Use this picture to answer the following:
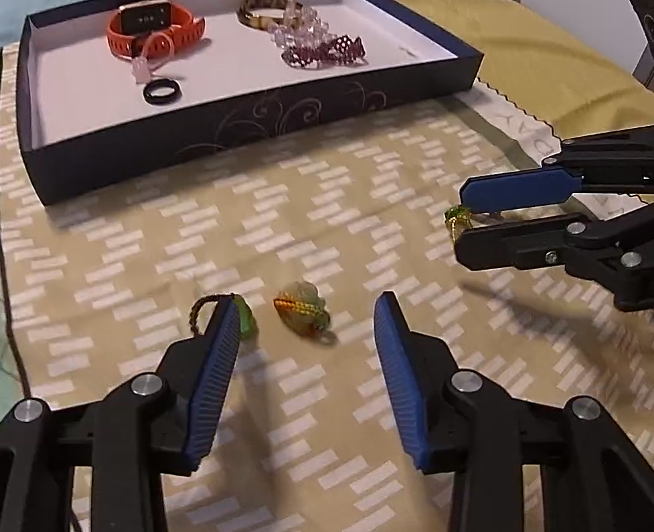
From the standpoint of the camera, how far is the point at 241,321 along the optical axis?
0.456 feet

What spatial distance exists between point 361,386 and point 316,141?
13.1cm

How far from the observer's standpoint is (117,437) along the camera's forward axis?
63 mm

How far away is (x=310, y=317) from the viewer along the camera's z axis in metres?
0.139

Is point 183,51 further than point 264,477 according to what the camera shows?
Yes

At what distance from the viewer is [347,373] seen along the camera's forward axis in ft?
0.464

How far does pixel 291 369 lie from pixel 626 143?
0.611ft

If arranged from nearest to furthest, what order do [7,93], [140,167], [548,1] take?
[140,167]
[7,93]
[548,1]

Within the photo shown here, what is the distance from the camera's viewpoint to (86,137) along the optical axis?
5.59 inches

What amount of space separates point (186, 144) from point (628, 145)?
0.217m

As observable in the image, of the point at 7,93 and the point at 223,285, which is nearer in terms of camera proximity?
the point at 223,285

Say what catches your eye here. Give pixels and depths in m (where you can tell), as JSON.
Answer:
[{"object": "green pendant", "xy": [302, 309], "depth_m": 0.138}, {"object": "cord", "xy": [194, 310]}, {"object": "black ring", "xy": [160, 92]}, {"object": "purple bracelet", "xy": [322, 52]}, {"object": "beige patterned cloth", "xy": [302, 238], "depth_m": 0.173}, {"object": "orange watch", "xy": [152, 30]}]

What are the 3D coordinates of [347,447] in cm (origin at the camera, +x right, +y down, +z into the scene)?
(0.7, 6.0, 12.6)

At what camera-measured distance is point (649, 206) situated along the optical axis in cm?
11.6

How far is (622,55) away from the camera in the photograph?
3.724 feet

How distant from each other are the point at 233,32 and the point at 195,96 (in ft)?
0.324

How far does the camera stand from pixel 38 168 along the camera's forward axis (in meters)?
0.137

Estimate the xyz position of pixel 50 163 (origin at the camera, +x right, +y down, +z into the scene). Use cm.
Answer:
(-11.5, -3.9, 13.9)
